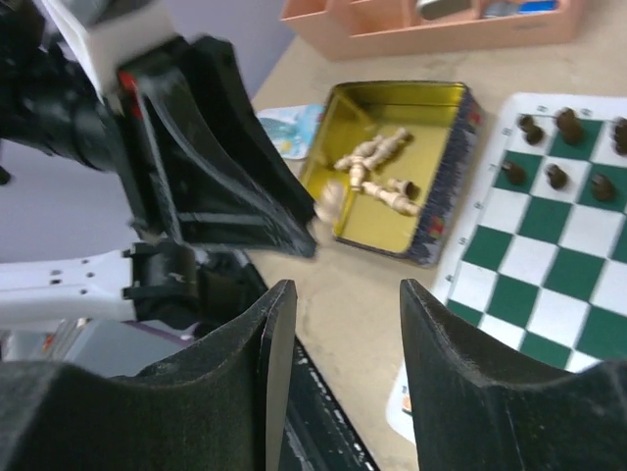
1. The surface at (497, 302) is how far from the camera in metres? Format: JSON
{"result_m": 0.347}
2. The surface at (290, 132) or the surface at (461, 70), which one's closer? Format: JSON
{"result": "surface at (461, 70)"}
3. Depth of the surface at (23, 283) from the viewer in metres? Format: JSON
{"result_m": 0.426}
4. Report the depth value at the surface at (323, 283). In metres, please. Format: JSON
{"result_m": 0.488}
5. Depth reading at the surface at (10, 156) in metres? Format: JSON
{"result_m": 0.611}
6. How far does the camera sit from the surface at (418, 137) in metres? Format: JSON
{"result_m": 0.447}
